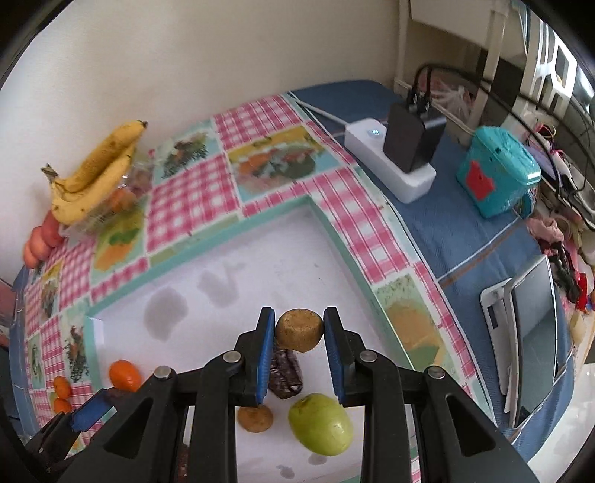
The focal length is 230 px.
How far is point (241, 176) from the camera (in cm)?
25.0
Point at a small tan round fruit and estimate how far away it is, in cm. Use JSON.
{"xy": [298, 331], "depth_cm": 11.1}
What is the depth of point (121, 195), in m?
0.24
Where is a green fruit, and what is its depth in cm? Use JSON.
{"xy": [319, 421], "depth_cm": 11.6}
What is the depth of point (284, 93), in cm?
34.6
